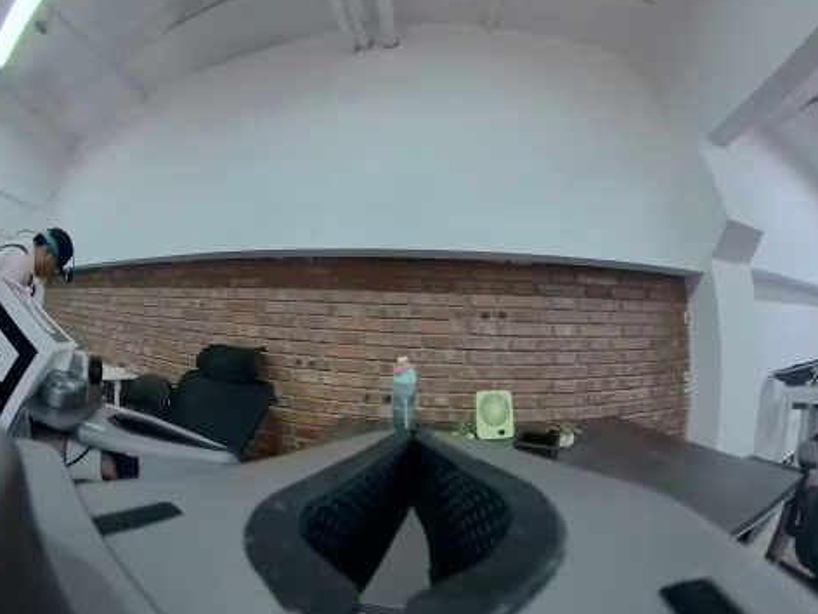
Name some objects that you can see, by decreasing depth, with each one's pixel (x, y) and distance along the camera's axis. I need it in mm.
1. green square fan: [494, 408]; 859 mm
2. black reclining office chair: [224, 399]; 856 mm
3. clear plastic bottle: [404, 375]; 825 mm

